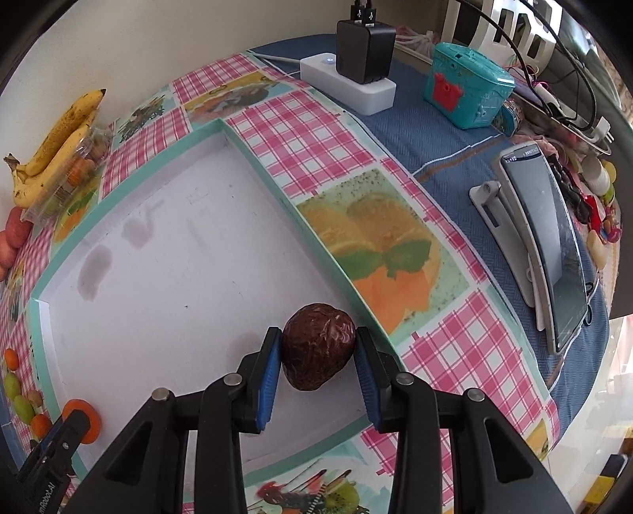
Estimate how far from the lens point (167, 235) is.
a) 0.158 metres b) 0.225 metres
a
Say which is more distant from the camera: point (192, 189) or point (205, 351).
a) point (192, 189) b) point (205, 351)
a
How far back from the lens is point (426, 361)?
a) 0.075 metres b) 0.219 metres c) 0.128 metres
c
